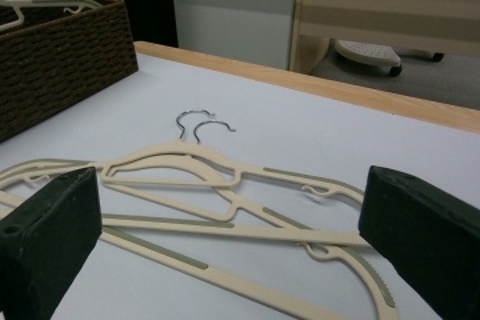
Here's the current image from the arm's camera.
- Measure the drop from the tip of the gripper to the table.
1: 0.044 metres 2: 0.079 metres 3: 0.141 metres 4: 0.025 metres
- 3
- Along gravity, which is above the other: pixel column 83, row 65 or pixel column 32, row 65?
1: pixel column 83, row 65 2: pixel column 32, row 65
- 2
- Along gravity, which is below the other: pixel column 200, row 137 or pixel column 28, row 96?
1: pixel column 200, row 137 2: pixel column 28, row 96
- 1
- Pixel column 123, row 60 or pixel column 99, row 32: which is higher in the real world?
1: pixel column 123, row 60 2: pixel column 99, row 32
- 2
